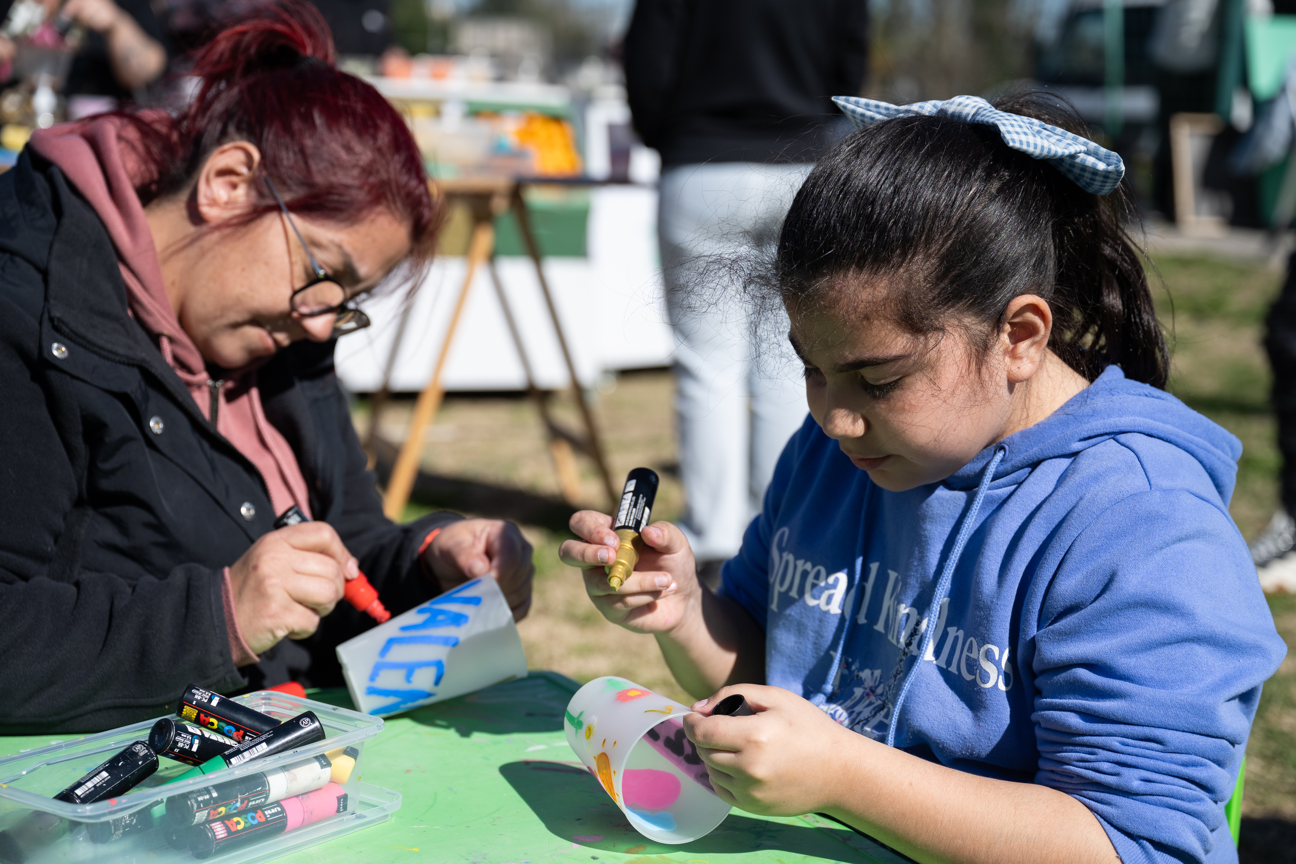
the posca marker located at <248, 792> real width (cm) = 1.7
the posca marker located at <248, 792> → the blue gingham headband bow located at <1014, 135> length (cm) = 55.8
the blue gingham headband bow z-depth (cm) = 94.8
